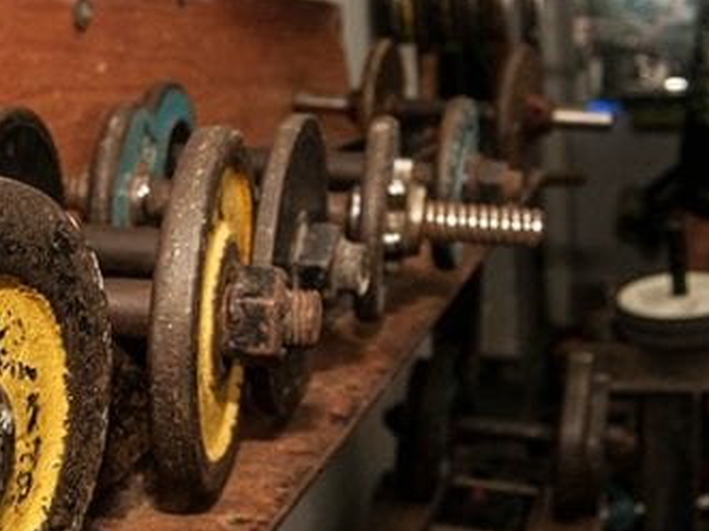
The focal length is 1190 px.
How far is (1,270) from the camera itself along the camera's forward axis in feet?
1.81

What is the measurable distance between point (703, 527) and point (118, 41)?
1.88 m

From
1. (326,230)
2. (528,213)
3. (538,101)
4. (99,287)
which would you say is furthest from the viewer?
(538,101)

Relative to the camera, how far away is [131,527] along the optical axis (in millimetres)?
823

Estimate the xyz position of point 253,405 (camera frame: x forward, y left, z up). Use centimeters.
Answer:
(95, 8, -11)

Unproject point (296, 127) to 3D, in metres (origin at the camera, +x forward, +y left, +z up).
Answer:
(0.99, 0.05, 0.12)

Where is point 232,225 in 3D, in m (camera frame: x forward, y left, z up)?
(0.89, 0.09, 0.03)

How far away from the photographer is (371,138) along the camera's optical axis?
3.79 feet

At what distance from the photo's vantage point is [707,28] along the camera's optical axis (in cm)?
294

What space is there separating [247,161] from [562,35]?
11.4 ft

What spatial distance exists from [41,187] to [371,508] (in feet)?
4.32

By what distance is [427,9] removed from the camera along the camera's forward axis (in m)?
2.53

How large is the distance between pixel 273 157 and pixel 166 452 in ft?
0.93

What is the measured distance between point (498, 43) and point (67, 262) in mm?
2450

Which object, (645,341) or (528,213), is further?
(645,341)

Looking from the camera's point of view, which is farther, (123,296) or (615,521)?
(615,521)

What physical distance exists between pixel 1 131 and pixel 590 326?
2286 mm

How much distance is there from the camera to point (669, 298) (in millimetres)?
2561

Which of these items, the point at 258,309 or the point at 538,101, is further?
the point at 538,101

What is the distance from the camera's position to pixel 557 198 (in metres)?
4.32

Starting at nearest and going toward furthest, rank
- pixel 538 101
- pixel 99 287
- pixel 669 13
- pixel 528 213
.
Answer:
pixel 99 287 → pixel 528 213 → pixel 538 101 → pixel 669 13

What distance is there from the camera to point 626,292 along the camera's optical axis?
8.55ft

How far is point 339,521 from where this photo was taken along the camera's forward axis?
2.24m
